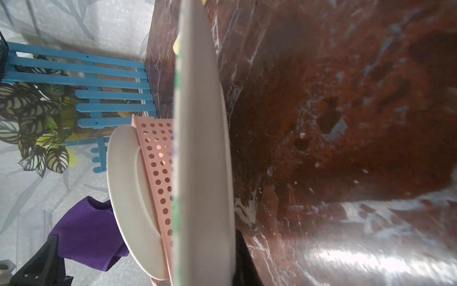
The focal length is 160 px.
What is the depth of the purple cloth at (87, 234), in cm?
34.7
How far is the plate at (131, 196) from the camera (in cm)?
20.8
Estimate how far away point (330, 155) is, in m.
0.12
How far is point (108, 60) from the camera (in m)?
0.44
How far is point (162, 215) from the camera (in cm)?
22.8
